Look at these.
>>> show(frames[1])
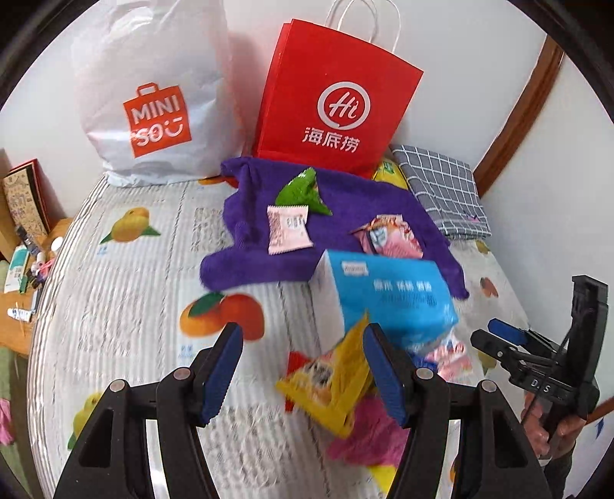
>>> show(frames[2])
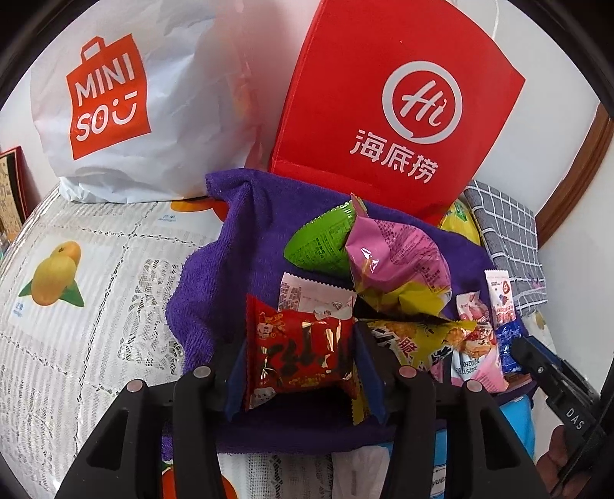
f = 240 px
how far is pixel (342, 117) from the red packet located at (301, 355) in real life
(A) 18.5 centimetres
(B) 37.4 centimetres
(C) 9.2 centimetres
(A)

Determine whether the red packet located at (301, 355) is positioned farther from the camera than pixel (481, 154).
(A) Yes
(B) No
(B)

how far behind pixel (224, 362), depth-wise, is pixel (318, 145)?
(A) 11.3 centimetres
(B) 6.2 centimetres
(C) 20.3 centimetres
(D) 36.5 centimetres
(A)

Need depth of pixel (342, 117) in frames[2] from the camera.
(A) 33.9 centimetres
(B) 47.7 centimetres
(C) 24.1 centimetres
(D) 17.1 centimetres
(D)

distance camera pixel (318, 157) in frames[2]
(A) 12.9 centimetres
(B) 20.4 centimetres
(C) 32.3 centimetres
(B)

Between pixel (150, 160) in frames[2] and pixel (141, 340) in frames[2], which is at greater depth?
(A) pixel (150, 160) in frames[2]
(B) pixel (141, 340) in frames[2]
(A)

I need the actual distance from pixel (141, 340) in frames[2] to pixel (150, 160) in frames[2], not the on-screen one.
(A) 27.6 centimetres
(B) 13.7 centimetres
(B)

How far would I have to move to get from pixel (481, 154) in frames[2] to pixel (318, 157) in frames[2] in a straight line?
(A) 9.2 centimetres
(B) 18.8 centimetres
(B)

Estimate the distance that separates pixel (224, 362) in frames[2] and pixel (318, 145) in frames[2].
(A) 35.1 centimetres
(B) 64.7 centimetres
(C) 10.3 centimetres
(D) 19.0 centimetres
(D)

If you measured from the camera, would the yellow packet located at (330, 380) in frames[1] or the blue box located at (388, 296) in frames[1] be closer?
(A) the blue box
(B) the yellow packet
(B)

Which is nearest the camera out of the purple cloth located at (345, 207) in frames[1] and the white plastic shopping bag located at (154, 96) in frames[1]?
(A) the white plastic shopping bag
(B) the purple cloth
(A)

